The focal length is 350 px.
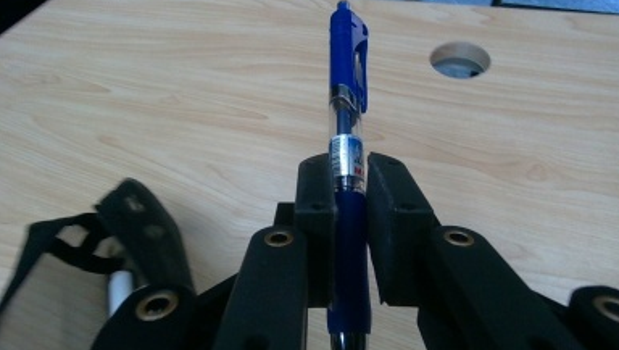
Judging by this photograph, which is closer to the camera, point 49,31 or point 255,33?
point 255,33

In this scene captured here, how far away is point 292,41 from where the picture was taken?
1.157 ft

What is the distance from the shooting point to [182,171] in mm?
275

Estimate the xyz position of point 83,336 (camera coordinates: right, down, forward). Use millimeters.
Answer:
(-137, 97, 213)

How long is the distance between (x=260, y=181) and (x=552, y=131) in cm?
21.2

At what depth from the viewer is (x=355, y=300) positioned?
0.293 ft

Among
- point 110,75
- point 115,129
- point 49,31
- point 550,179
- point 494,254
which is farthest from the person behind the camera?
point 49,31

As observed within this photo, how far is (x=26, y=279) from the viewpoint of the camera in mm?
159

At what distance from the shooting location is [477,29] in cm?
32.0

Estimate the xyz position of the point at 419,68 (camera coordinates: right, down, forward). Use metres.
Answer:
(0.096, -0.093, 0.302)

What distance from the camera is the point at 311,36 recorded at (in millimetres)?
352

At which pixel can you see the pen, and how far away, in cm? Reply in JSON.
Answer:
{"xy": [347, 162], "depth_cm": 10.9}

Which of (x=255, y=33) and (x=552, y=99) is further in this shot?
(x=255, y=33)

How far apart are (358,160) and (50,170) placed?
0.301 metres

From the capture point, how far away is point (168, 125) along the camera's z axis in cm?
30.8

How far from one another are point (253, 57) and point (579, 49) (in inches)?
11.34

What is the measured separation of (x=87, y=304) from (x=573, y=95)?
1.216 ft

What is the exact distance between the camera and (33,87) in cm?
37.3
